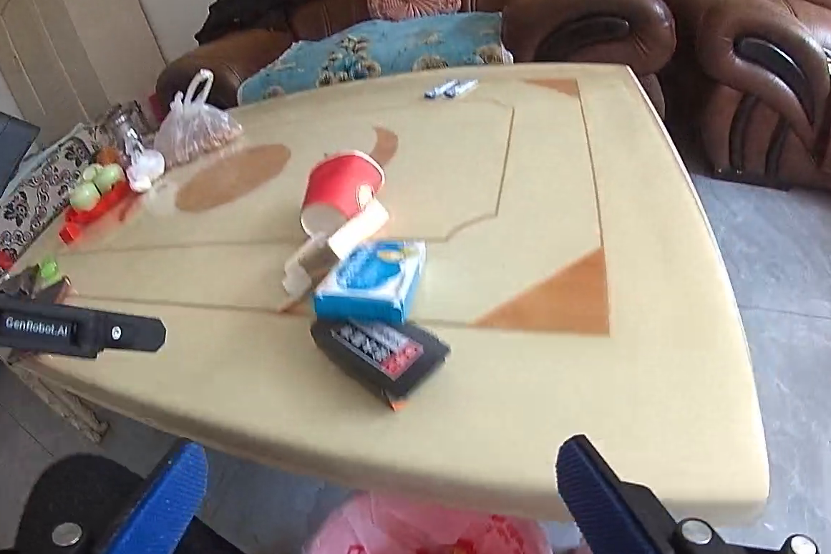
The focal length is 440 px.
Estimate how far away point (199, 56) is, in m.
1.39
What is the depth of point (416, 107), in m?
0.65
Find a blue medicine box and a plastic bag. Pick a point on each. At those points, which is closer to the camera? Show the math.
Blue medicine box: pixel (371, 284), depth ≈ 29.7 cm
Plastic bag: pixel (192, 129), depth ≈ 75.2 cm
Compare the depths: 29.7 < 75.2
Answer: blue medicine box
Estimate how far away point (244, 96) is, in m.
1.39
